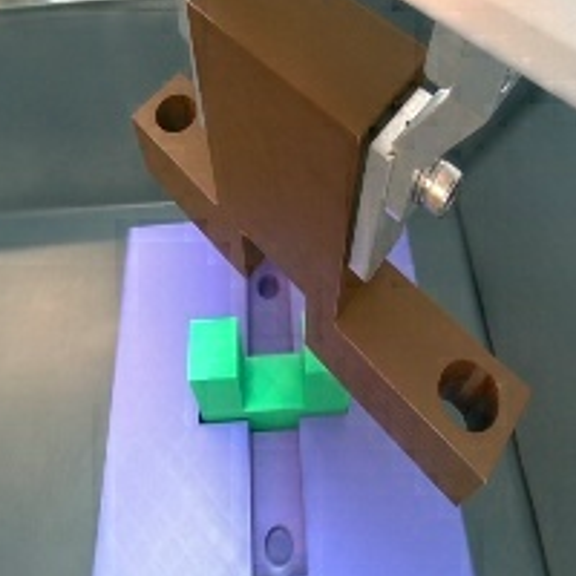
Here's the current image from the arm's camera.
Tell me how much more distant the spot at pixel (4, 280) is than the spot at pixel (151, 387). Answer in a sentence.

The distance from the camera to the spot at pixel (4, 280) exceeds that to the spot at pixel (151, 387) by 3.7 inches.

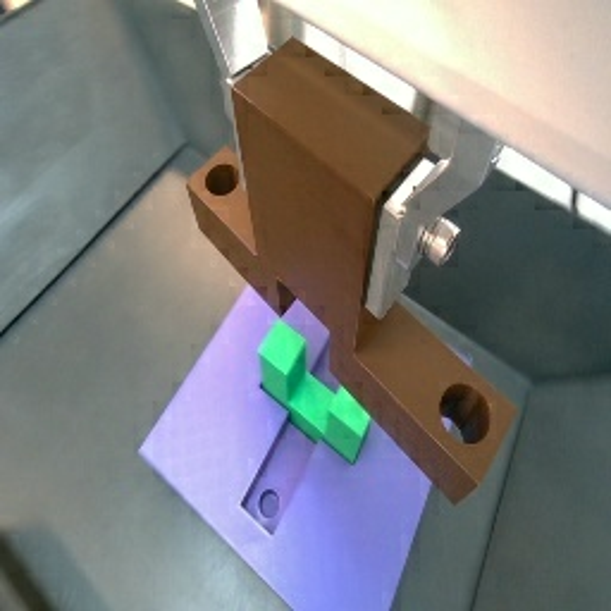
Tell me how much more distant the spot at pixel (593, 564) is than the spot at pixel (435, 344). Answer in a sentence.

The distance from the camera to the spot at pixel (593, 564) exceeds that to the spot at pixel (435, 344) by 5.1 inches.

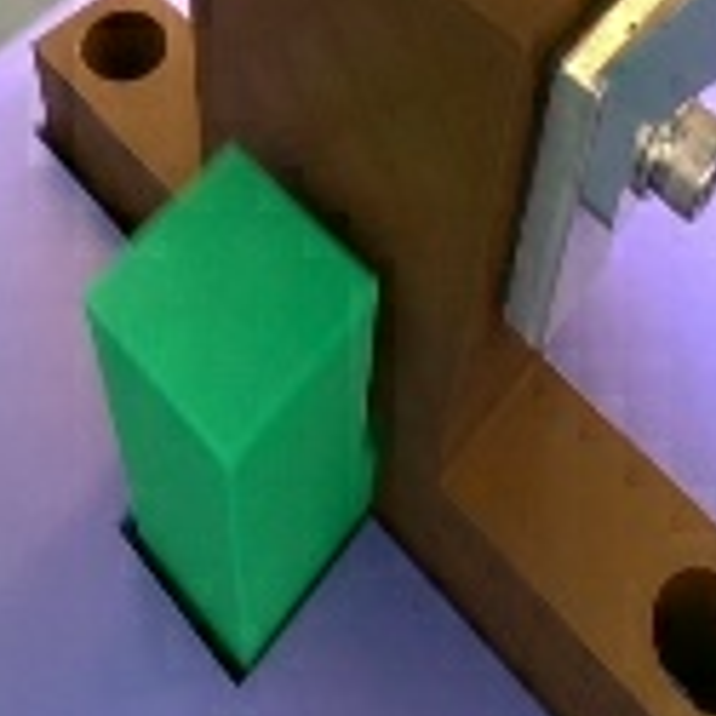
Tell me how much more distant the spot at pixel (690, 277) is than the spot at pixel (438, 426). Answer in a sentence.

The distance from the camera to the spot at pixel (690, 277) exceeds that to the spot at pixel (438, 426) by 2.0 inches.

